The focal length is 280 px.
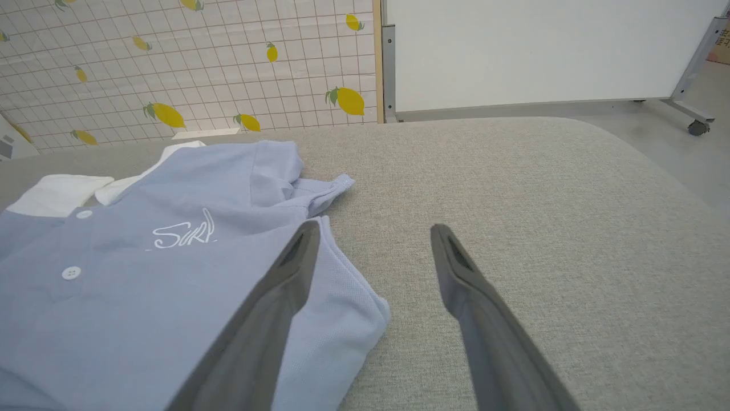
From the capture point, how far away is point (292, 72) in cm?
80.4

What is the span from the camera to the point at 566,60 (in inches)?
38.51

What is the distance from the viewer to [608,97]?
1.069 meters

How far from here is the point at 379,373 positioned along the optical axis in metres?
0.160

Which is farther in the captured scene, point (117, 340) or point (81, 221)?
point (81, 221)

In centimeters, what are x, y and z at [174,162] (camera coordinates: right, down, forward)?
(-19.5, -4.3, 28.3)

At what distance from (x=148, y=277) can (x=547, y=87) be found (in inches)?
50.68

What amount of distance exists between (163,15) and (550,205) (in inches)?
37.67

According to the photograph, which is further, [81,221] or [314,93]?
[314,93]

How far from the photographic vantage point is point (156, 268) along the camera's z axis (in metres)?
0.212

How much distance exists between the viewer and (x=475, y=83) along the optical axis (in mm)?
1025

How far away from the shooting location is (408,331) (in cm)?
17.6

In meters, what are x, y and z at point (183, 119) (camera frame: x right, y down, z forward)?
(-0.587, -0.278, 0.890)

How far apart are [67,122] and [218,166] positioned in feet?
3.455

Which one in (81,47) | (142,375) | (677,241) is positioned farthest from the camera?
(81,47)

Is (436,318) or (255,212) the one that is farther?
(255,212)

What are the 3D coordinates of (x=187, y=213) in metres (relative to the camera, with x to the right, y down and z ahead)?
(-0.161, 0.008, 0.252)

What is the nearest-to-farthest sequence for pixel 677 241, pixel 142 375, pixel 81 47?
1. pixel 142 375
2. pixel 677 241
3. pixel 81 47

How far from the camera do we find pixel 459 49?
37.28 inches

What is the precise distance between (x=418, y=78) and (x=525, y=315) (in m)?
0.981

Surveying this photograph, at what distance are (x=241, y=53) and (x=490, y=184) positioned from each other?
0.785 meters

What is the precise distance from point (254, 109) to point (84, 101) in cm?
53.4

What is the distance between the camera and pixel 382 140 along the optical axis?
363 millimetres
